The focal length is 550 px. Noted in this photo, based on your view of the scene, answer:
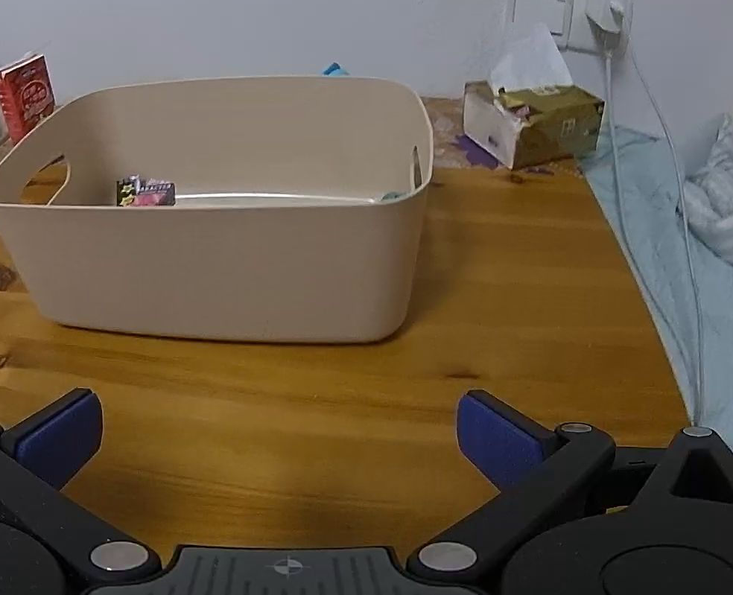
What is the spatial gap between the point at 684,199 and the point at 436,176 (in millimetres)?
336

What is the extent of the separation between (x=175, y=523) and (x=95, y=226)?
17.3 centimetres

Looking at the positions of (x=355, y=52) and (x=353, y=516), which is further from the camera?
(x=355, y=52)

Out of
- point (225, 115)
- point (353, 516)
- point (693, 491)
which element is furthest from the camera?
point (225, 115)

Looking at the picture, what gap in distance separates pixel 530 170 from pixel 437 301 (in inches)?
9.47

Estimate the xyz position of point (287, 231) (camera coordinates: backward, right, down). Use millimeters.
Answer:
(-291, -41, -35)

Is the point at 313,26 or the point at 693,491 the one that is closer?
the point at 693,491

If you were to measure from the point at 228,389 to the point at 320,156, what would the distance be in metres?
0.233

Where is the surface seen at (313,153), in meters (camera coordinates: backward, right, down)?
(-0.474, -0.045, -0.127)

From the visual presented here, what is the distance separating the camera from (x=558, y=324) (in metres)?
0.394

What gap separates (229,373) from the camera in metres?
0.351

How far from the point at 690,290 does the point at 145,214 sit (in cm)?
53.1

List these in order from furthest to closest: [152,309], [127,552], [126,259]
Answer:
[152,309] → [126,259] → [127,552]

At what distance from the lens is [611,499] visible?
0.289 feet

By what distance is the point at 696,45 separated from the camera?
2.047 ft

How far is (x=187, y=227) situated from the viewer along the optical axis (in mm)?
286

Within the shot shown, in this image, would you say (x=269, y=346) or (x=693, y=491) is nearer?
(x=693, y=491)

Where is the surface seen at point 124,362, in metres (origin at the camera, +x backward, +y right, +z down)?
(-0.352, -0.164, 0.046)

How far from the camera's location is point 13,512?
0.059 meters

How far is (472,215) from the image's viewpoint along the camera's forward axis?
496 mm

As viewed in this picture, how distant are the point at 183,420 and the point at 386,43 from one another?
54.9cm

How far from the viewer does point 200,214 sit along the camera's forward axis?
0.920 feet

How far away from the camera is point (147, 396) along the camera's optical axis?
333mm
